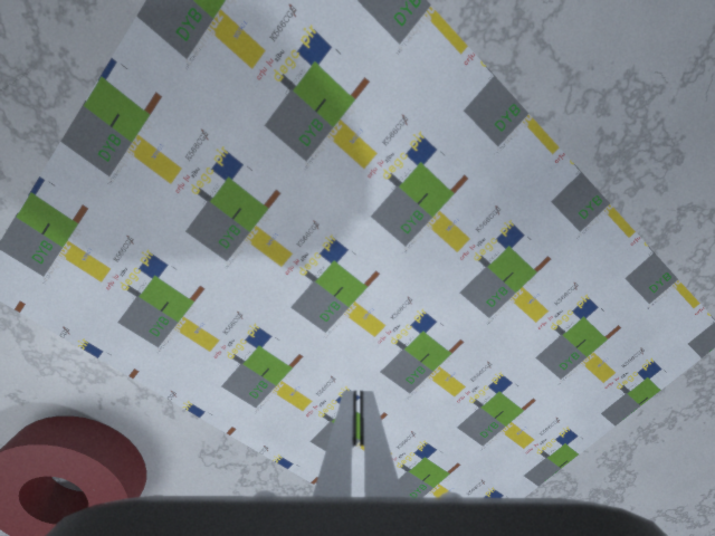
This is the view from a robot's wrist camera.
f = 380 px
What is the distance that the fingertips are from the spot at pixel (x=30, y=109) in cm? about 16.4 centimeters
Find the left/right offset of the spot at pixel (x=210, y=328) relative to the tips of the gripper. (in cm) left by 7.0 centimeters
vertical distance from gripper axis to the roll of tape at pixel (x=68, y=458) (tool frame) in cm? down by 5.9 centimeters
